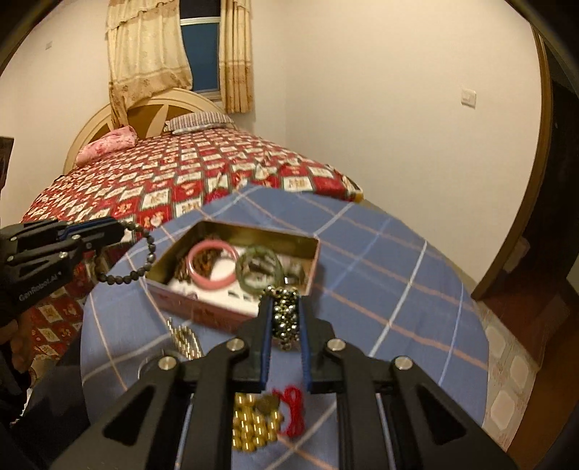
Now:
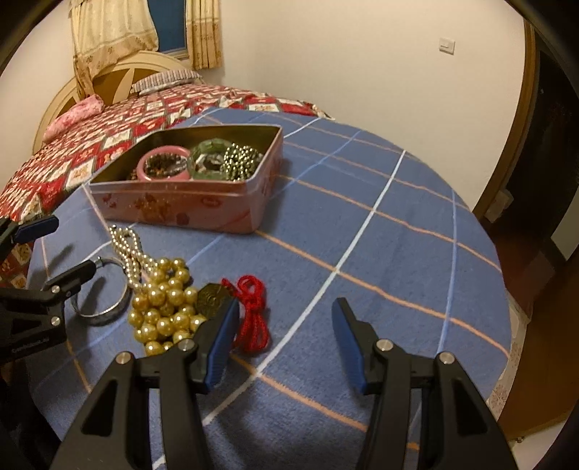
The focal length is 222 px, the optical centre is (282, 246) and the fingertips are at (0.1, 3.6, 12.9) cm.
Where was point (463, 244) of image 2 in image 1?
[458, 349]
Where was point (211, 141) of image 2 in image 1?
[255, 249]
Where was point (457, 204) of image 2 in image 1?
[463, 306]
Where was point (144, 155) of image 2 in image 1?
[192, 248]
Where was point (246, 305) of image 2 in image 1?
[290, 406]
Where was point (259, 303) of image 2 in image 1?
[298, 404]
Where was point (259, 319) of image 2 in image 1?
[298, 415]
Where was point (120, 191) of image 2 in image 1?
[178, 297]
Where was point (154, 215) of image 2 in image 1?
[211, 321]
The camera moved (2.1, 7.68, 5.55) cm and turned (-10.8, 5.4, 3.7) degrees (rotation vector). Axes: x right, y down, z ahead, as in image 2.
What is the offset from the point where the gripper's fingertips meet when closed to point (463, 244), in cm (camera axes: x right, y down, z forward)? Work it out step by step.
Same point in image 1: (458, 349)
Lens distortion: too large to triangulate
Estimated depth ≈ 16.9 cm
Right of the camera ≈ 18.4 cm
Down from the camera ≈ -0.2 cm
Offset = (right, down, depth) - fingertips = (18.4, -0.2, 16.9) - (0.1, 3.6, 12.9) = (18.3, -3.8, 4.0) cm
Between the fingers? no
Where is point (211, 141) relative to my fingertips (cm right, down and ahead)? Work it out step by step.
Same point in image 1: (255, 249)
Lens distortion: too large to triangulate
Estimated depth ≈ 23.8 cm
Right of the camera ≈ -8.7 cm
Down from the camera ≈ -12.7 cm
Offset = (right, down, depth) - fingertips = (-8.7, -12.7, 23.8) - (0.1, 3.6, 12.9) = (-8.8, -16.3, 10.9) cm
Between the fingers? no
